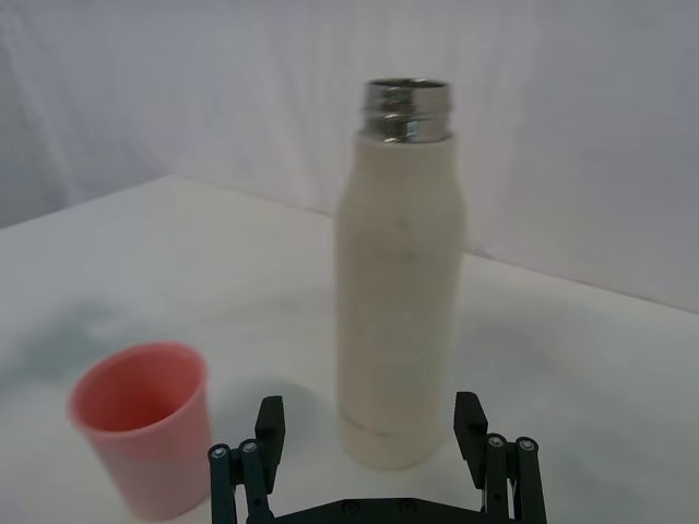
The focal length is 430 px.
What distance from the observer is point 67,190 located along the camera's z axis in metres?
1.01

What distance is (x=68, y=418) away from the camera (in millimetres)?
310

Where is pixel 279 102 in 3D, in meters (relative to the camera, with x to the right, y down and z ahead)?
(-0.099, -0.224, 0.574)

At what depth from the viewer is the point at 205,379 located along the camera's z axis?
0.23 m

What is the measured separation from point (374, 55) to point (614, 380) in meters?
0.40

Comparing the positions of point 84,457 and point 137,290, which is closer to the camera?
point 84,457

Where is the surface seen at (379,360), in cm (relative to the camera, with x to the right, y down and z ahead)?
(1.4, 5.1, 23.7)

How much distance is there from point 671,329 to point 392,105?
1.237 feet

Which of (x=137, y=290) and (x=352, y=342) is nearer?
(x=352, y=342)

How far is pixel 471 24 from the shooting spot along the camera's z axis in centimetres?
41.3

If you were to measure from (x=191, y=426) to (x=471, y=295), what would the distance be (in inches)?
12.52

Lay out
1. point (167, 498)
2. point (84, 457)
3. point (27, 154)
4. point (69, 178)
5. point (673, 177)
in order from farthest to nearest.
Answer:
point (69, 178) → point (27, 154) → point (673, 177) → point (84, 457) → point (167, 498)

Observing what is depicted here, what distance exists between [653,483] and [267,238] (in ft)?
1.52

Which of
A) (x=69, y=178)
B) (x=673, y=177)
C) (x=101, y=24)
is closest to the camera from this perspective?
(x=673, y=177)

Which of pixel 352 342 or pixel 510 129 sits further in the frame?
pixel 510 129

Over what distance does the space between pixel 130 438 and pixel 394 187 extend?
0.559 feet

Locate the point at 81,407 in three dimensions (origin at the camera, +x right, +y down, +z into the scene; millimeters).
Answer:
(-138, 71, 216)

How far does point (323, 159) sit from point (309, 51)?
0.13 metres

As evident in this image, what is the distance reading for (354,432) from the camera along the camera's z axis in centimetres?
27.6

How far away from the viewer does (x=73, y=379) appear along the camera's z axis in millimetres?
344

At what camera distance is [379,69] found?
480 millimetres

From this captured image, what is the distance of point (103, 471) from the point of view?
10.73 inches

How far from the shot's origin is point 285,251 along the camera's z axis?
541 mm
